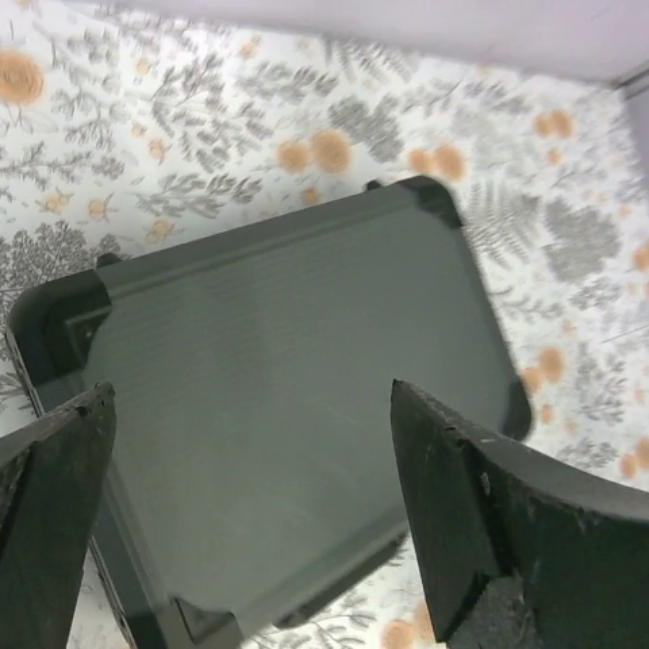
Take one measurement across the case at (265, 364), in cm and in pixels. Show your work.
Physical span ≈ 21.4 cm
Edge pixels: (217, 236), (348, 585)
Apparent span = √((348 - 217)² + (585 - 236)²) = 373 px
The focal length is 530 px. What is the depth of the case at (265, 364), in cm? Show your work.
Distance from the camera = focal length · physical span / apparent span = 530 · 21.4 / 373 = 30.4 cm
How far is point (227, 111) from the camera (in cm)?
43.4
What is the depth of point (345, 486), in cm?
31.0
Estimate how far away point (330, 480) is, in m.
0.307
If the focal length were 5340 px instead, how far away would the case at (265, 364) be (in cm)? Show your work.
Distance from the camera = focal length · physical span / apparent span = 5340 · 21.4 / 373 = 306.4 cm
